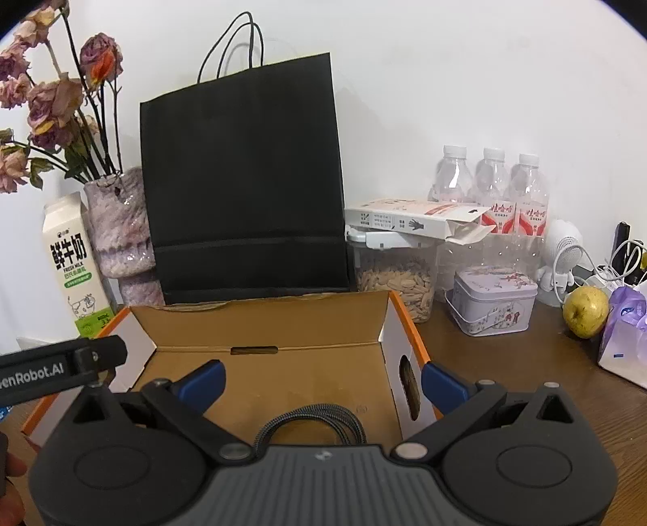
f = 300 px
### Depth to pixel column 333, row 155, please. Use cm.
Somewhere near 28.4 cm.

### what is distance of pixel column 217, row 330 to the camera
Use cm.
Roughly 34.3 cm.

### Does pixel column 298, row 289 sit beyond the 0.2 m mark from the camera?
Yep.

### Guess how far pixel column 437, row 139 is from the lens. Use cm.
It's about 37.3 cm away.

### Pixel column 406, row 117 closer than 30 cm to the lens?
Nope.

